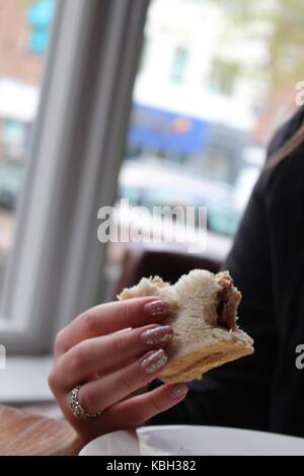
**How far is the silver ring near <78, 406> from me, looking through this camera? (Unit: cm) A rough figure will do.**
Approximately 70 centimeters.

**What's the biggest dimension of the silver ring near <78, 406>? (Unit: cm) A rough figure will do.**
2 centimeters or so.

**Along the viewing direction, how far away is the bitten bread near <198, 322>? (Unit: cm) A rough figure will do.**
Depth: 63 centimeters.

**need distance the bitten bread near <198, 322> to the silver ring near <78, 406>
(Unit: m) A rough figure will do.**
I get 0.12 meters.

